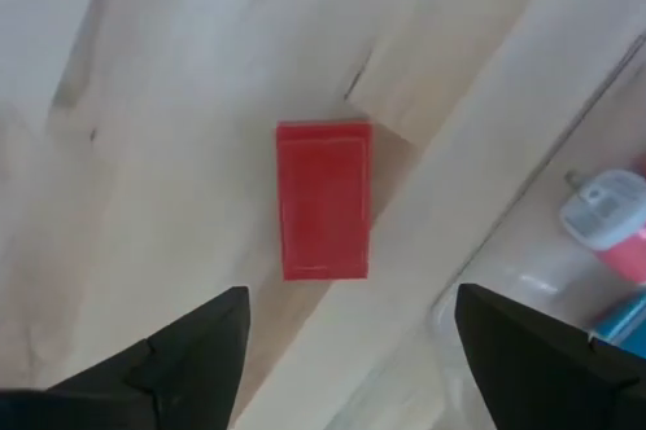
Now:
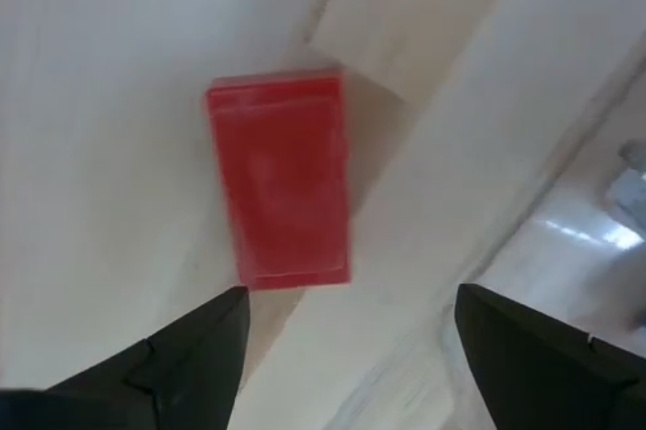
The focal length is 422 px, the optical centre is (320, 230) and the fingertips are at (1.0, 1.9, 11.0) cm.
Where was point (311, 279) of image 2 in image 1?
[340, 273]
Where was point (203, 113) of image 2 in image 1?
[270, 145]
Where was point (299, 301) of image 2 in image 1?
[325, 294]
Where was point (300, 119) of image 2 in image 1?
[340, 152]
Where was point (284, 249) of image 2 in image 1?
[321, 246]
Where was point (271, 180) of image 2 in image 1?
[315, 195]
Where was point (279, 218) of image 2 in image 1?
[319, 222]
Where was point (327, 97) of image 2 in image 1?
[359, 137]
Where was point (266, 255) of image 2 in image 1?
[306, 251]
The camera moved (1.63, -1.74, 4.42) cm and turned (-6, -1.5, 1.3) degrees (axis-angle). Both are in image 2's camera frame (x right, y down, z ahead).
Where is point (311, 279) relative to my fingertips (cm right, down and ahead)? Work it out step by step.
Same point in image 1: (340, 273)
Lens distortion: small
With the camera's turn undone = (340, 273) rotated by (6, 1.5, -1.3) degrees = (351, 228)
Shift in y = 228 - 279 = -51 px
Pixels from centre = 228 - 230 = -2 px
Depth = (focal length * move down - pixels from centre * move ahead) / shift = (422 * (-1.74) - (-2) * 4.42) / (-51) = (-734.28 - (-8.84)) / (-51) = -725.44 / (-51) = 14.2 cm
Right of the camera = (x - centre x) * depth / focal length = (311 - 320) * 14.2 / 422 = -0.3 cm
Down from the camera = (y - centre y) * depth / focal length = (279 - 230) * 14.2 / 422 = 1.6 cm
Offset = (right, down, depth) - fingertips = (-0.3, 1.6, 14.2) - (1.0, 1.9, 11.0) = (-1.3, -0.3, 3.2) cm
Between the fingers? no
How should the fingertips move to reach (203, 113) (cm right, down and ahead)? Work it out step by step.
Same point in image 1: (270, 145)
Lens distortion: small
With the camera's turn undone = (270, 145) rotated by (6, 1.5, -1.3) degrees = (278, 99)
Shift in x = 278 - 203 = 75 px
Pixels from centre = 278 - 320 = -42 px
Depth = (focal length * move right - pixels from centre * move ahead) / shift = (422 * 1.63 - (-42) * 4.42) / 75 = (687.86 - (-185.64)) / 75 = 873.5 / 75 = 11.6 cm
Right of the camera = (x - centre x) * depth / focal length = (203 - 320) * 11.6 / 422 = -3.2 cm
Down from the camera = (y - centre y) * depth / focal length = (113 - 230) * 11.6 / 422 = -3.2 cm
Offset = (right, down, depth) - fingertips = (-3.2, -3.2, 11.6) - (1.0, 1.9, 11.0) = (-4.2, -5.1, 0.6) cm
Between the fingers? no
